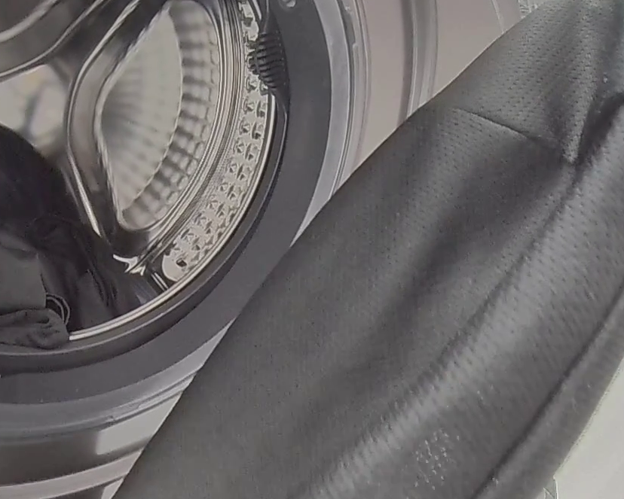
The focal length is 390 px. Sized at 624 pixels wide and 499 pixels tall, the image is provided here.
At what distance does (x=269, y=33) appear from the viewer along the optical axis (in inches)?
9.65

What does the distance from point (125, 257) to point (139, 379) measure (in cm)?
30.7

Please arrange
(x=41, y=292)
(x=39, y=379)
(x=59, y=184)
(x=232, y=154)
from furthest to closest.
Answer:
(x=232, y=154) → (x=59, y=184) → (x=41, y=292) → (x=39, y=379)

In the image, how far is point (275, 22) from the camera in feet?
0.767

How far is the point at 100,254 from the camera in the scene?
0.367 metres

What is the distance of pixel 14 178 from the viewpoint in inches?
14.36

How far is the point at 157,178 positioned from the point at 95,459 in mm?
372

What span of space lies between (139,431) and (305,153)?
0.236 meters

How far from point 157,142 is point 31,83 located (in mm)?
173

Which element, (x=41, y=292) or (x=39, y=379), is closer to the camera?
(x=39, y=379)

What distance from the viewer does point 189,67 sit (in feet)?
1.534

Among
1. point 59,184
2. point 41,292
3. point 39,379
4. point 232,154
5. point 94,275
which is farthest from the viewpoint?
point 232,154

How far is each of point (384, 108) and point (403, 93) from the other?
0.019 metres

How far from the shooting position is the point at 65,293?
0.306 metres

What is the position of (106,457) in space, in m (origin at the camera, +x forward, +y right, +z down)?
(0.240, -0.155, 0.151)

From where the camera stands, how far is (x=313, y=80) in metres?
0.242

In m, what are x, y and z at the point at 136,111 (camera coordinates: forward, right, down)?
(0.440, -0.200, -0.172)

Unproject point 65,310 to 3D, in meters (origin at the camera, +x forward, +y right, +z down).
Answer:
(0.272, -0.194, 0.040)

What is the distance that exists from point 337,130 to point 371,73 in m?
0.046

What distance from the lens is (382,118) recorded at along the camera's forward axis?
0.918 ft

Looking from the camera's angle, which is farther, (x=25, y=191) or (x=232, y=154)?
(x=232, y=154)

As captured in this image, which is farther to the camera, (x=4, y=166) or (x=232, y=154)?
(x=232, y=154)

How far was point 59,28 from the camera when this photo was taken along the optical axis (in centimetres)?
33.3
